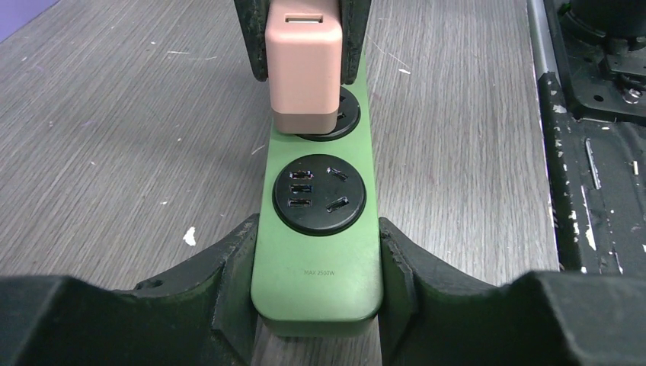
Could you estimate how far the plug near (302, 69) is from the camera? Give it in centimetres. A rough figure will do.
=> Approximately 11 centimetres
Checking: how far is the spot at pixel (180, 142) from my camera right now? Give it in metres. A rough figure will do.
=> Approximately 0.20 metres
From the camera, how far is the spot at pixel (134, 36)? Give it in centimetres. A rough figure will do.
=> Approximately 26 centimetres
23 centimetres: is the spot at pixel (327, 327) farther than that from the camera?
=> Nope
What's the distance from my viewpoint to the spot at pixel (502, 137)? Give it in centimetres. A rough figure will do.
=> Approximately 21 centimetres
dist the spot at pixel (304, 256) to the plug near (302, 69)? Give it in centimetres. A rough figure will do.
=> Approximately 6 centimetres
